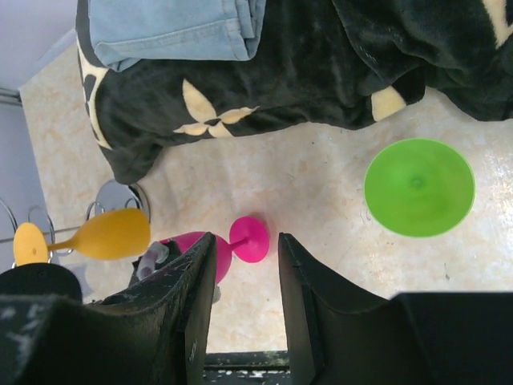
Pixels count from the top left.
which way to nudge the arm for the light blue cloth at <131, 31>, left or right
Answer:
Left.
